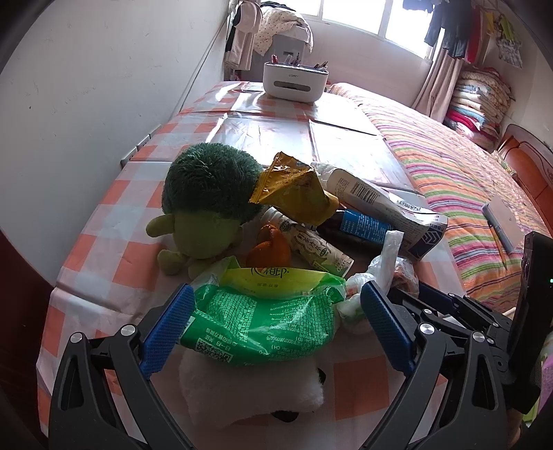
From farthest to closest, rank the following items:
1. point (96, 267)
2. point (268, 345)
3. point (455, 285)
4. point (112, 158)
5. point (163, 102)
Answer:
point (163, 102)
point (112, 158)
point (455, 285)
point (96, 267)
point (268, 345)

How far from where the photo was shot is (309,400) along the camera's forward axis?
110 mm

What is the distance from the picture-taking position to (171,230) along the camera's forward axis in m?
0.169

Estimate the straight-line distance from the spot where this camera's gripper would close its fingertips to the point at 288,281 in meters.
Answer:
0.025

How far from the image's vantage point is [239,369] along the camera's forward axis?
0.378 feet

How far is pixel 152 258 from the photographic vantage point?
0.653 ft

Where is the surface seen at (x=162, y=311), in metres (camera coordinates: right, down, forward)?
(-0.052, 0.038, 0.082)

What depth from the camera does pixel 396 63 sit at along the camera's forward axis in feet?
5.515

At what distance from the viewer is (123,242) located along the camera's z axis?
204mm

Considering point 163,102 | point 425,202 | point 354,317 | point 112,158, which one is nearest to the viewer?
point 354,317

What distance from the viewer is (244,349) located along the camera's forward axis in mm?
102

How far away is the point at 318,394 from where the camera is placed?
4.58 inches

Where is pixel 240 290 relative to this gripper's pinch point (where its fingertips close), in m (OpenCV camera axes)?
(-0.028, 0.012, 0.023)

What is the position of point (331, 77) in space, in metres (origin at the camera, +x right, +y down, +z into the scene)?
(0.639, -1.763, 1.981)

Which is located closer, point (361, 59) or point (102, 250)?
point (102, 250)

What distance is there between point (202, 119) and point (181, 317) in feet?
1.557

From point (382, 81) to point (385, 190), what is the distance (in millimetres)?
2570

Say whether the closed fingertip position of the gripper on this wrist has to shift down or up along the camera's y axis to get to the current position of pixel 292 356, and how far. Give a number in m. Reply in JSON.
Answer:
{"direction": "down", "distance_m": 0.040}

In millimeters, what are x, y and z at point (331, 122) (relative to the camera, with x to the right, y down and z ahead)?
(148, -286, 515)

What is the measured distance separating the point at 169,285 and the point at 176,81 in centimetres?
86.7

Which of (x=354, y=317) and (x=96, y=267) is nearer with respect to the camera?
(x=354, y=317)

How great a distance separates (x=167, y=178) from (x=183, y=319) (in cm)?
11.9

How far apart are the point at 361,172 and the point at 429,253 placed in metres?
0.190

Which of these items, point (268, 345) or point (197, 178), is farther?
point (197, 178)

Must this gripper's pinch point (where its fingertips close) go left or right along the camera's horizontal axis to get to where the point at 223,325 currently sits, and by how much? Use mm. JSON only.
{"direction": "left", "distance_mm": 31}

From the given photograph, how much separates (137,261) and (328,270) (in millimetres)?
201

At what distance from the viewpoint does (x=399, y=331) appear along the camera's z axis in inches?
2.69
